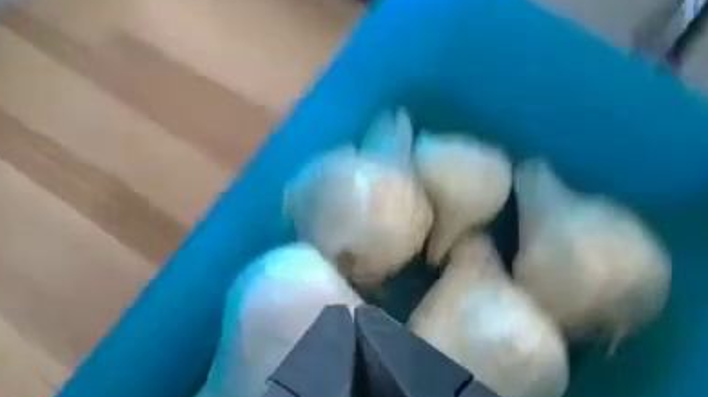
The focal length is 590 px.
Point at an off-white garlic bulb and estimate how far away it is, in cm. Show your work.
Location: (590, 267)
Edge pixels: (516, 183), (645, 321)
Apparent span = sqrt((645 - 516)^2 + (321 - 183)^2) = 189 px
Real span ≈ 5.7 cm
Depth = focal length * real span / apparent span = 590 * 5.7 / 189 = 17.8 cm
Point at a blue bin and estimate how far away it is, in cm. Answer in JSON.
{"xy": [458, 53], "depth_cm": 19.0}
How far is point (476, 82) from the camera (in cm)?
19.6
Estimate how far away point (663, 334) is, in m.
0.164
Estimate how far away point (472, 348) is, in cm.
16.2
